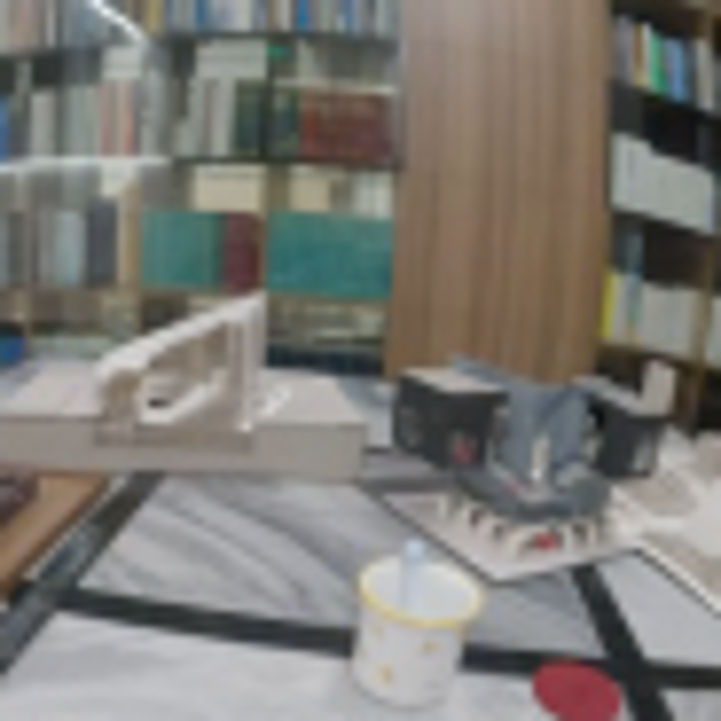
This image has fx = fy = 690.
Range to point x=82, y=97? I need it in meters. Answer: Around 2.28 m.
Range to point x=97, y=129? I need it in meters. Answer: Around 2.30 m.
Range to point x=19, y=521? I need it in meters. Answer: Around 0.72 m.
